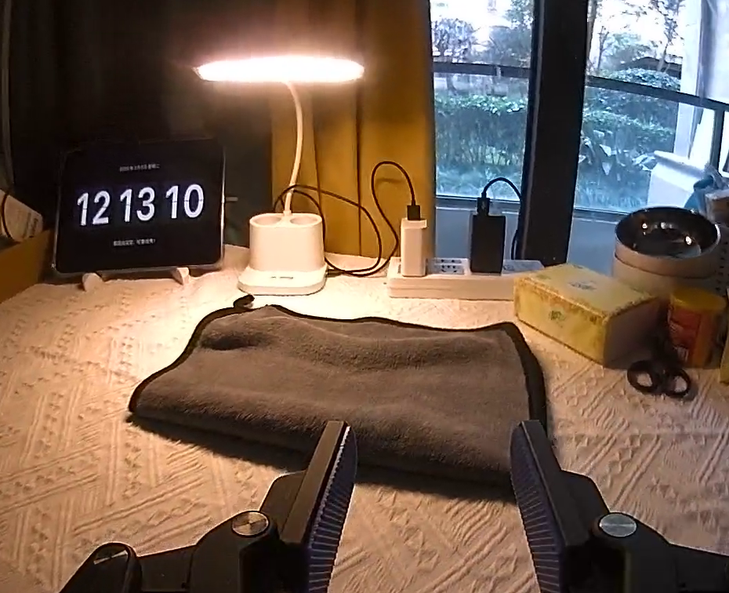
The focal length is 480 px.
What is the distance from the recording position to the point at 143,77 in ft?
1.946

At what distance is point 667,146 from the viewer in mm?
2015

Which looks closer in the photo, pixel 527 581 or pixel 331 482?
pixel 331 482

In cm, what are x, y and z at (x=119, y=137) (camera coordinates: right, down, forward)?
(-38.3, -24.0, 64.6)

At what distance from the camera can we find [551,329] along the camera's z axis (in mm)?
437

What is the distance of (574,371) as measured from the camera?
15.17 inches

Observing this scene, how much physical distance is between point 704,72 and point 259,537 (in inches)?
110.45

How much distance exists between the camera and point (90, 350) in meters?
0.428

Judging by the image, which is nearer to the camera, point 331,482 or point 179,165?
point 331,482

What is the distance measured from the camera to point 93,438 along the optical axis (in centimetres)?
31.0

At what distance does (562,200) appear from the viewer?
64.8 cm

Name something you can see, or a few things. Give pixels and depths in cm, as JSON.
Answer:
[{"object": "white textured cloth", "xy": [439, 578], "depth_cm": 21.1}, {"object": "lamp", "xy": [282, 256], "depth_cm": 59.1}, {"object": "metal bowl", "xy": [666, 237], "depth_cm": 45.7}, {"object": "towel", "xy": [345, 382], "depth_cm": 36.8}]

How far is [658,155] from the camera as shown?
207.4 cm

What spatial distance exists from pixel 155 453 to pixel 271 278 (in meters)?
0.307

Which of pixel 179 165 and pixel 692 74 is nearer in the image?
pixel 179 165

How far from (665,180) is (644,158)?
158mm

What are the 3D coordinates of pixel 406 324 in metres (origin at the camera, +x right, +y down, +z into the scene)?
(0.040, 0.027, 0.461)

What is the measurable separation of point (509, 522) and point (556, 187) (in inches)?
20.92
